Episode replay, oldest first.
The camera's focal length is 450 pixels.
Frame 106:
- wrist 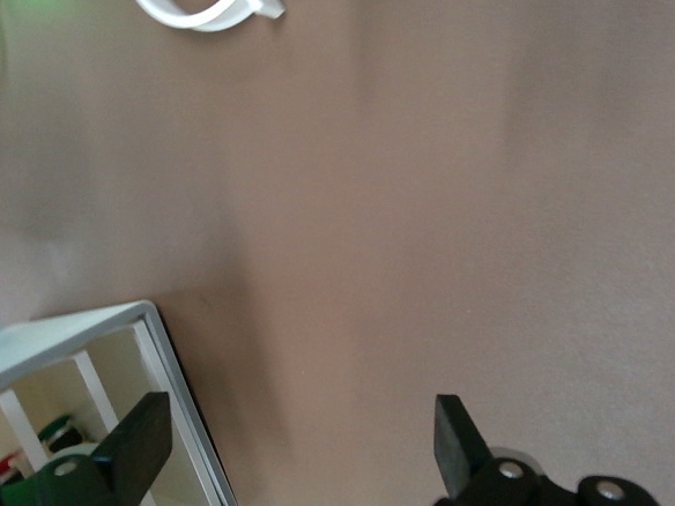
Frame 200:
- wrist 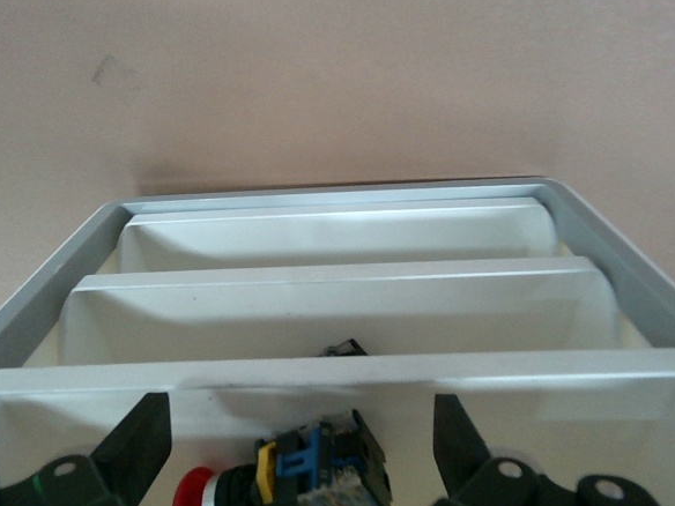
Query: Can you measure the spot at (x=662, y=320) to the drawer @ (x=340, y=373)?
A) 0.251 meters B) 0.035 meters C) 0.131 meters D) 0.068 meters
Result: C
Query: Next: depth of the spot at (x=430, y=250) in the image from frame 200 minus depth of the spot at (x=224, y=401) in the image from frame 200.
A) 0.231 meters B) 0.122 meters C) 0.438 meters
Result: B
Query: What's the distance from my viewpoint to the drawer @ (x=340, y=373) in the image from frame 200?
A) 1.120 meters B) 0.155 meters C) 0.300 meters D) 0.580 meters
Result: B
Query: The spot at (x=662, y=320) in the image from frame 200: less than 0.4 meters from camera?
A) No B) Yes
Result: B
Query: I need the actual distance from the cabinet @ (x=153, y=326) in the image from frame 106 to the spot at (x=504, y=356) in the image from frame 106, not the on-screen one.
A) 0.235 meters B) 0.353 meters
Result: B
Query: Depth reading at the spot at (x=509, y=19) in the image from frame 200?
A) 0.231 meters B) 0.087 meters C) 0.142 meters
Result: A
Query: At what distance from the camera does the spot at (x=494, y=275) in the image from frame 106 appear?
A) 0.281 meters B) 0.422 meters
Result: A
